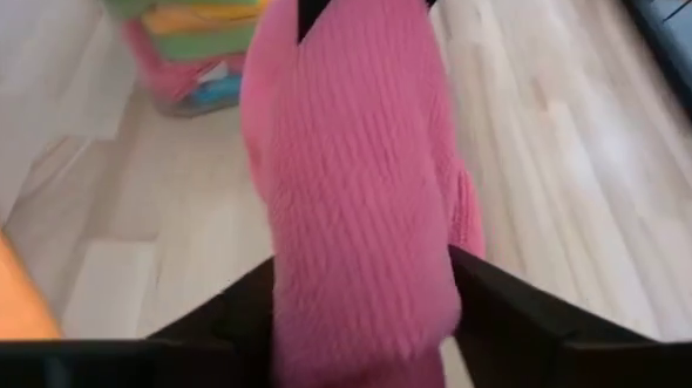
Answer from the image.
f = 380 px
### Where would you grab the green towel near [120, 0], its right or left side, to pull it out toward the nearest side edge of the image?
left

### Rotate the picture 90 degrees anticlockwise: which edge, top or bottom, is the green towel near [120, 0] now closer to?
bottom

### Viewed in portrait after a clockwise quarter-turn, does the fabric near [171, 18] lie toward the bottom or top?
top

